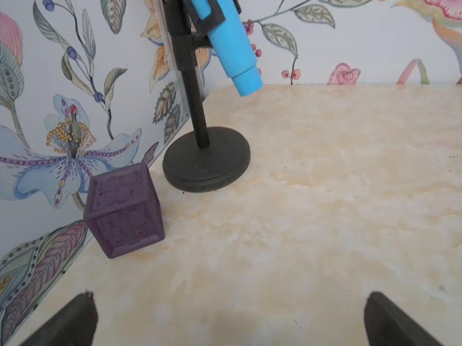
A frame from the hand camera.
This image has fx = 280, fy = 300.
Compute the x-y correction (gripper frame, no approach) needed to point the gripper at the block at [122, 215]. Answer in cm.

The sideways and vertical offset from the gripper's axis to the block at [122, 215] is 9.7 cm left and 6.8 cm down.

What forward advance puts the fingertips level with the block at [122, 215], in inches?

5.2 in more.

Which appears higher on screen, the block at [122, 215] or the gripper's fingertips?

The block at [122, 215] is higher in the picture.

